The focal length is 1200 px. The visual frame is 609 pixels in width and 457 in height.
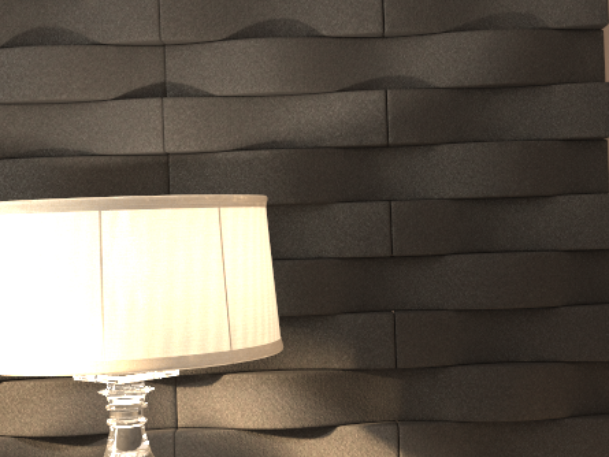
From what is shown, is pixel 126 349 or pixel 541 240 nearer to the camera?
pixel 126 349

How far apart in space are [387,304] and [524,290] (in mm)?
247

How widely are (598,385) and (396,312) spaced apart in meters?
0.39

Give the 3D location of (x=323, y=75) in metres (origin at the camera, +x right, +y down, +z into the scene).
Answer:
(0.04, -0.27, 2.15)

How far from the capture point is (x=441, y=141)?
2148 mm

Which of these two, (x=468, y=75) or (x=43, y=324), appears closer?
(x=43, y=324)

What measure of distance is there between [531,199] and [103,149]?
0.78m

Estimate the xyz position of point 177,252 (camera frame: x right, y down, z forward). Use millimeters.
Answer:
(-166, 31, 1583)

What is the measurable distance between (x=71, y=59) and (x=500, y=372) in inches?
37.1

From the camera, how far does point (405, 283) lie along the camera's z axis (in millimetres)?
2176

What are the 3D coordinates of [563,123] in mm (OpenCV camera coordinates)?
(463, -187, 2135)

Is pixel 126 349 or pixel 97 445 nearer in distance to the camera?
pixel 126 349

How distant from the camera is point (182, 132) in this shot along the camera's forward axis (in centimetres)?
215

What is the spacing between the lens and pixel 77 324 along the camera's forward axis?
1552 millimetres

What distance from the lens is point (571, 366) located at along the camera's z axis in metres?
2.15

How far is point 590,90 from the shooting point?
2123mm

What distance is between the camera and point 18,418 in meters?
2.17

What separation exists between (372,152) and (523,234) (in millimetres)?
309

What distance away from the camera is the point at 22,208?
158 centimetres

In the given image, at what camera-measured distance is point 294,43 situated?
7.02 feet

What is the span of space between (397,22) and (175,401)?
31.2 inches
